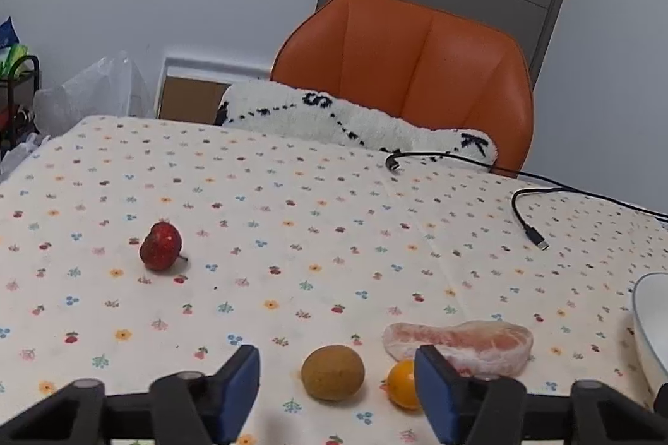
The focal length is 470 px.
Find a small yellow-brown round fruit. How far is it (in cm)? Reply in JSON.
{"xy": [332, 373], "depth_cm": 19.2}
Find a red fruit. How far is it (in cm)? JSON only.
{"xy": [163, 245], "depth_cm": 23.9}
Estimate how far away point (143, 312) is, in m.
0.219
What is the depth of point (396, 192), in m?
0.409
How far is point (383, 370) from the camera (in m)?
0.226
